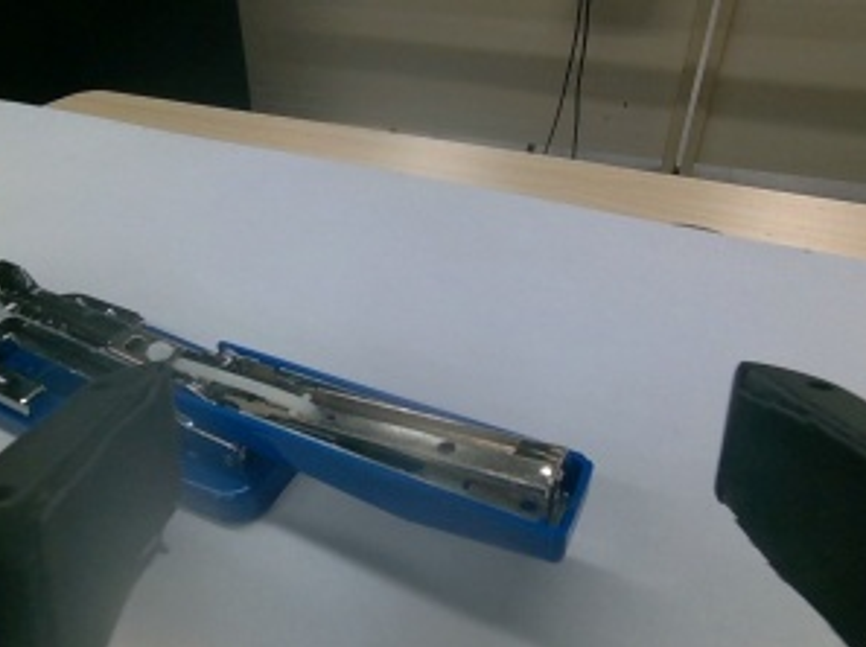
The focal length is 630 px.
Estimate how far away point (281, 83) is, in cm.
158.3
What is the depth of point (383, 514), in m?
0.179
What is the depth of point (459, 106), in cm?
141.9
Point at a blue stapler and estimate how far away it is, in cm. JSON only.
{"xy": [275, 421], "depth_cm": 16.7}
